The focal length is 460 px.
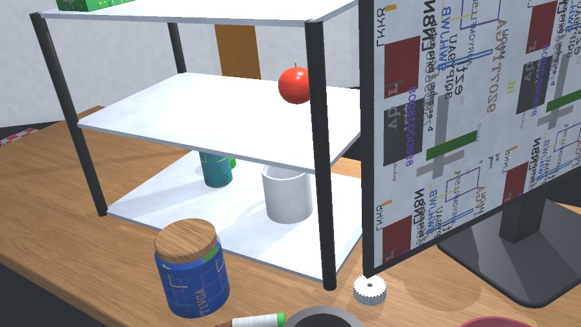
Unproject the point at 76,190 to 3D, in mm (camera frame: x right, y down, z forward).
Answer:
(-424, 53, 917)

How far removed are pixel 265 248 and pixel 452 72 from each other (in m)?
0.385

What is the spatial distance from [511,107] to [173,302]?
461mm

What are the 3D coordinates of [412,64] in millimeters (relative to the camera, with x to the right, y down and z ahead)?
(108, -88, 411)

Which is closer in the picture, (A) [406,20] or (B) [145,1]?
(A) [406,20]

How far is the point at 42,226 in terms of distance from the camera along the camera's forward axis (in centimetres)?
81.3

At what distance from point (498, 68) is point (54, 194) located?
2.697ft

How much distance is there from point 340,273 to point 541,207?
296 mm

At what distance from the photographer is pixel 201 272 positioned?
55.8 cm

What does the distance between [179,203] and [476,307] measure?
1.677 feet

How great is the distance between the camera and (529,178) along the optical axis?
58.4 centimetres

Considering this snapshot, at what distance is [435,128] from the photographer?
458 mm

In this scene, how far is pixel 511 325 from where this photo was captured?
1.692 feet

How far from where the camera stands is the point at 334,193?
81.4 cm

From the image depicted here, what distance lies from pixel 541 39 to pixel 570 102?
0.400ft

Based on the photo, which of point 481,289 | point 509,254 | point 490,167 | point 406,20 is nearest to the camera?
point 406,20

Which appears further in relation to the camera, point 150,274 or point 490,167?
point 150,274

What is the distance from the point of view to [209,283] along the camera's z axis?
1.879 ft

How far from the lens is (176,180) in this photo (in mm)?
902

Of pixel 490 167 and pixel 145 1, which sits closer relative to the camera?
pixel 490 167

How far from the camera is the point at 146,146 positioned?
1.072m

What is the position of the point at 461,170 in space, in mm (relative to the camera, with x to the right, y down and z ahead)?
(187, 7, 506)

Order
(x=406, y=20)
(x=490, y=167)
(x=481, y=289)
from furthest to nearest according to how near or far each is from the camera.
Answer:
(x=481, y=289) > (x=490, y=167) > (x=406, y=20)
